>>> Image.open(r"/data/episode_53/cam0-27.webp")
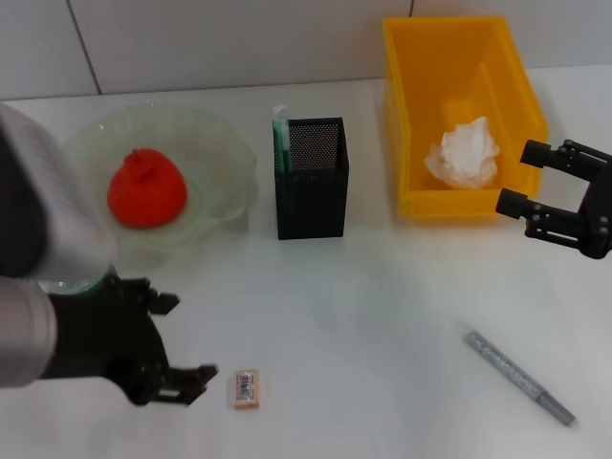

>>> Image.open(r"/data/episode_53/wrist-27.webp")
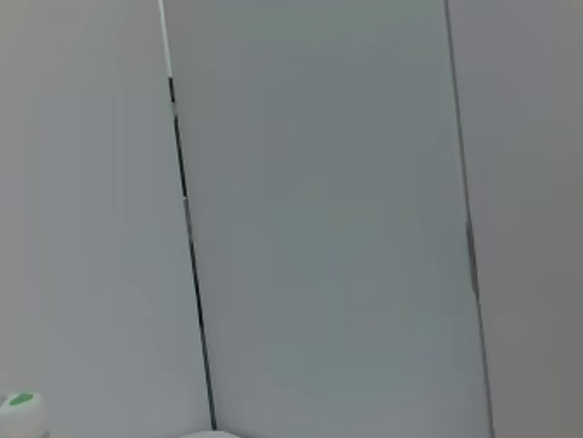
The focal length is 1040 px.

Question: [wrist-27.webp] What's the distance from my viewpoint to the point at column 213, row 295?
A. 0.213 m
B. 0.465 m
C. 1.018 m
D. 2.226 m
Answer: C.

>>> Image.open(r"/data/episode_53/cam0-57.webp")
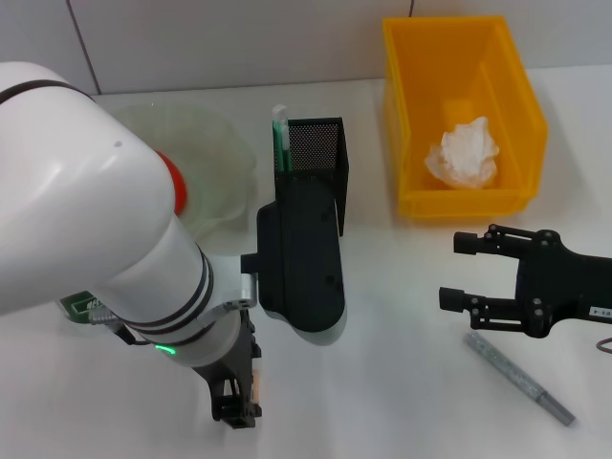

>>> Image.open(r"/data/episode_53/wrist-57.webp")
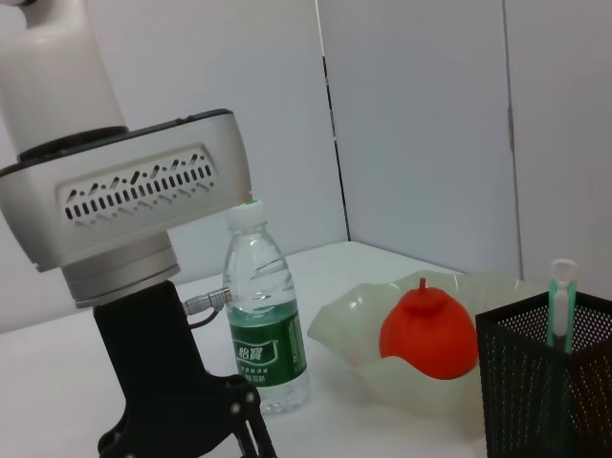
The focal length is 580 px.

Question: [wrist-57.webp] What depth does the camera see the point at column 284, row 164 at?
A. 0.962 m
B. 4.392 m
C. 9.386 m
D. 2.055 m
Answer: A.

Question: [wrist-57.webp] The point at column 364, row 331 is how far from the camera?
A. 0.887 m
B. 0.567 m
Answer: B.

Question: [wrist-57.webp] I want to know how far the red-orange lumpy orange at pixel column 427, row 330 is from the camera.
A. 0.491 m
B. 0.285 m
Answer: A.

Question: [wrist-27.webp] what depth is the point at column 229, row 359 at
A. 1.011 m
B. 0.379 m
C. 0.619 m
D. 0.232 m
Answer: A.

